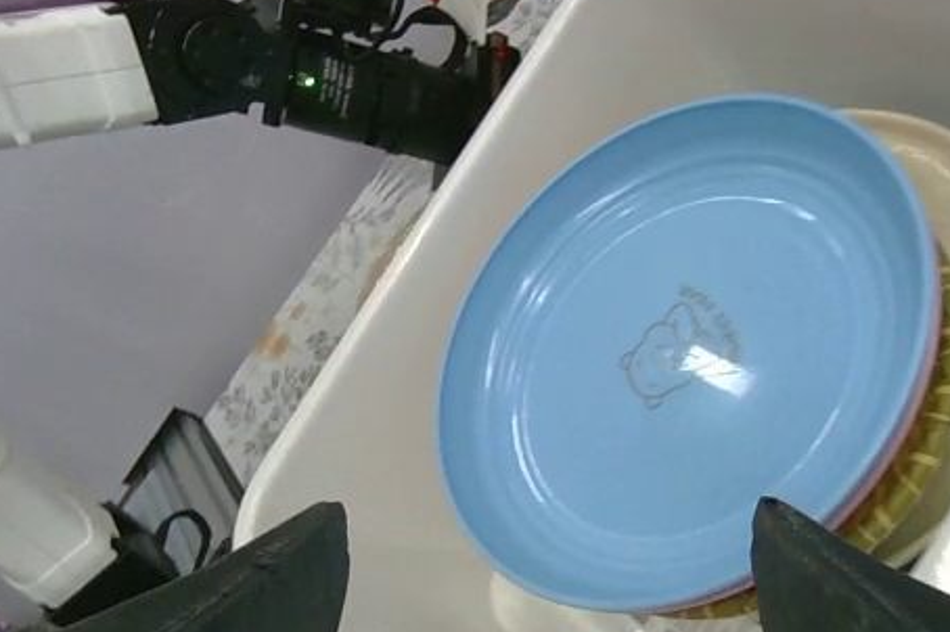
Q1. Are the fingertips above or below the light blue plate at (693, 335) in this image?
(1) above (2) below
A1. (2) below

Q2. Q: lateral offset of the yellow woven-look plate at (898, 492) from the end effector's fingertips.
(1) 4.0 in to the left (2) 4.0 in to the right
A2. (2) 4.0 in to the right

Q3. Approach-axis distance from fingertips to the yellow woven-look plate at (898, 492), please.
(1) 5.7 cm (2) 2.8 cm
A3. (1) 5.7 cm

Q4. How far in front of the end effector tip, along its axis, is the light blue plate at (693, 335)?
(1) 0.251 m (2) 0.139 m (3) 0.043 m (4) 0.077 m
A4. (2) 0.139 m

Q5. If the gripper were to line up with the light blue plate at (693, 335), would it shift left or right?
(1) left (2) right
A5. (2) right

